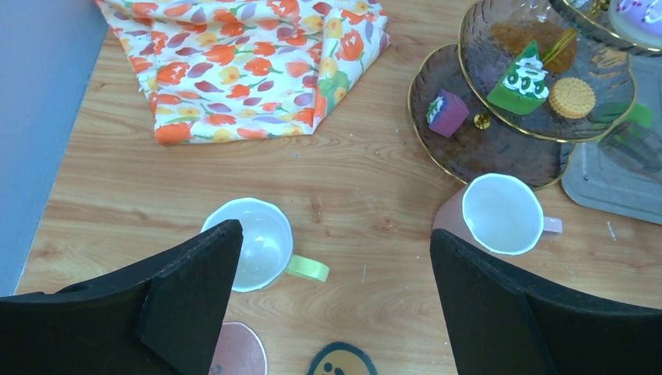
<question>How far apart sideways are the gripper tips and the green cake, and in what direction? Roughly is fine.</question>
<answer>The left-right offset of the green cake with respect to the end effector is 18 cm right.</answer>
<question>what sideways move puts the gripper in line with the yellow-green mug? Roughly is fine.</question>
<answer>The sideways correction needed to align the end effector with the yellow-green mug is 8 cm left.</answer>
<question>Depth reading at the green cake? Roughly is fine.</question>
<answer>As far as I can tell, the green cake is 33 cm from the camera.</answer>
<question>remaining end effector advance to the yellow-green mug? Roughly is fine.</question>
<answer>The approach-axis offset between the TCP and the yellow-green mug is 11 cm.</answer>
